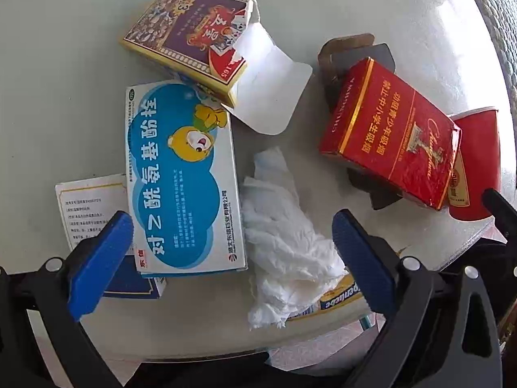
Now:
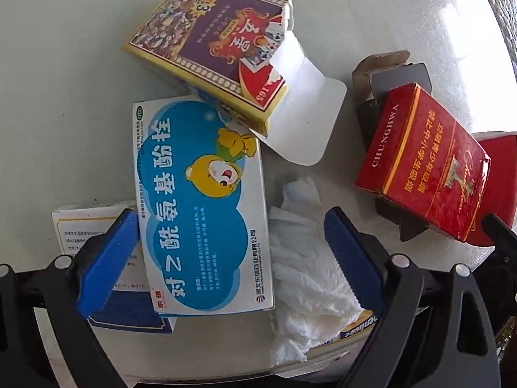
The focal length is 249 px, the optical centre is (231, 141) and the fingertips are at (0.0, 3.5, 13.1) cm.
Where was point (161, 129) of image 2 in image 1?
[148, 107]
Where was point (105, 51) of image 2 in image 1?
[104, 48]
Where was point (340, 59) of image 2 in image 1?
[314, 48]
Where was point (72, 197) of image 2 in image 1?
[73, 174]
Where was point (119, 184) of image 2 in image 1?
[114, 161]
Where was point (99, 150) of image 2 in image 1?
[99, 131]
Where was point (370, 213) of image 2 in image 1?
[346, 187]
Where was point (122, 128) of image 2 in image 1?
[117, 111]
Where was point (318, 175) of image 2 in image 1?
[290, 148]
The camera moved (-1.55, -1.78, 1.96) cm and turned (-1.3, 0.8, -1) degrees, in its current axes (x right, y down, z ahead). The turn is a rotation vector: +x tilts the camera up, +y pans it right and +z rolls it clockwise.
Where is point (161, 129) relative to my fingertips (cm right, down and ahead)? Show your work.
In image 1: (148, 107)
Lens distortion: small
Corrected for the turn = (148, 107) rotated by (1.3, -0.8, 1) degrees = (144, 100)
Disparity in y = 100 − 129 = -29 px
Pixels from centre = 100 − 141 = -41 px
Depth = (focal length × move down − pixels from centre × move ahead) / disparity = (249 × (-1.78) − (-41) × 1.96) / (-29) = (-443.22 − (-80.36)) / (-29) = -362.86 / (-29) = 12.5 cm
Right of the camera = (x − centre x) × depth / focal length = (161 − 231) × 12.5 / 249 = -3.5 cm
Down from the camera = (y − centre y) × depth / focal length = (129 − 141) × 12.5 / 249 = -0.6 cm
Offset = (right, down, depth) − fingertips = (-3.5, -0.6, 12.5) − (0.0, 3.5, 13.1) = (-3.5, -4.1, -0.6) cm
Is that point where the fingertips would close? no
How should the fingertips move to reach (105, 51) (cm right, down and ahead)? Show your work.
In image 1: (104, 48)
Lens distortion: too large to triangulate
Depth by eye ≈ 13.8 cm
Right of the camera ≈ -8.1 cm
Down from the camera ≈ -5.8 cm
Offset = (right, down, depth) − fingertips = (-8.1, -5.8, 13.8) − (0.0, 3.5, 13.1) = (-8.1, -9.3, 0.7) cm
Is that point where the fingertips would close? no
